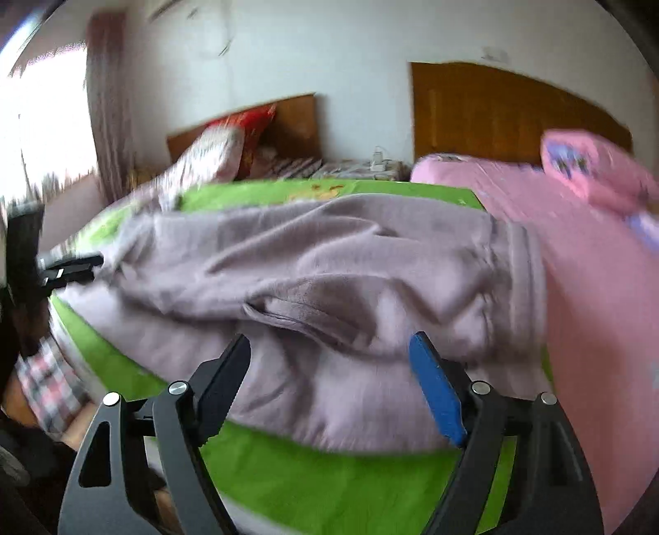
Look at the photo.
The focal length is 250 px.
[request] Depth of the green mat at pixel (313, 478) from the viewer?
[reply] 0.12 m
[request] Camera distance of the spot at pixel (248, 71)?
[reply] 1.31 m
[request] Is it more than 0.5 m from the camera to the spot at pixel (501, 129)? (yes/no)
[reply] yes
